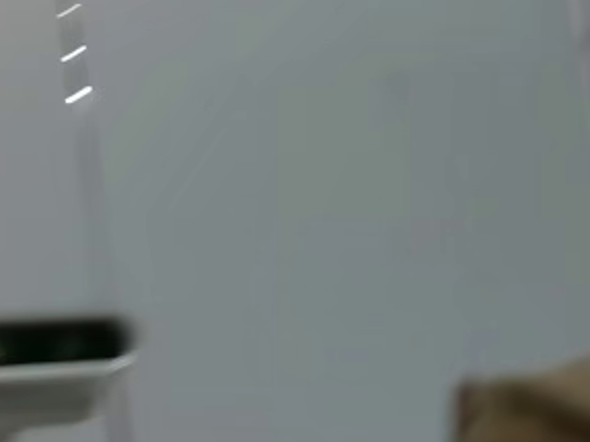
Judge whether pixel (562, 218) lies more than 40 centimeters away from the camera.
yes
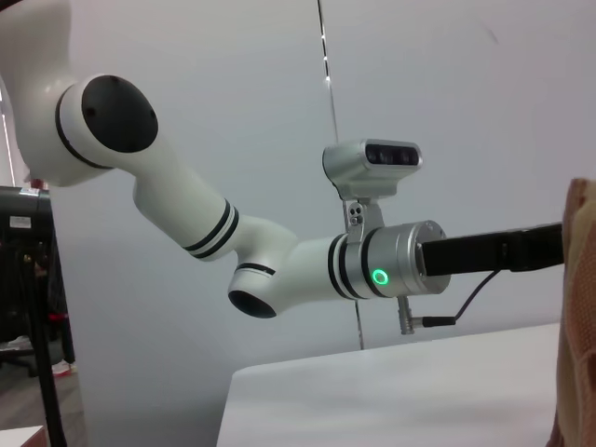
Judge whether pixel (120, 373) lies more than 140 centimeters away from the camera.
no
